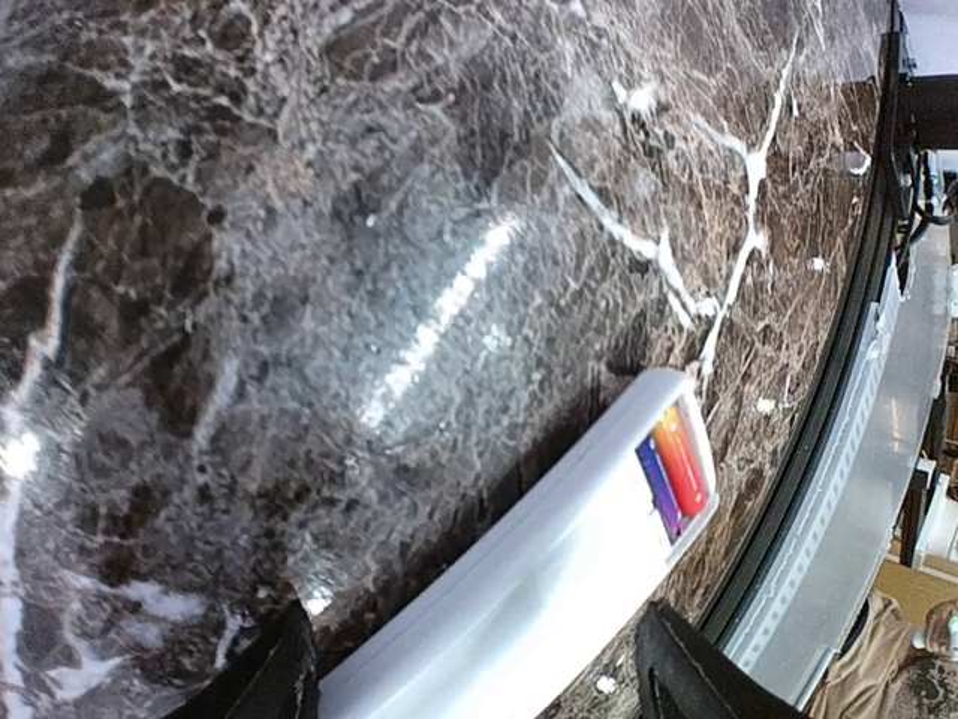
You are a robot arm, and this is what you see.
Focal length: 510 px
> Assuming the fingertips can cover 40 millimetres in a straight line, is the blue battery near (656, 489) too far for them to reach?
yep
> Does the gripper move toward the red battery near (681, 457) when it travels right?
yep
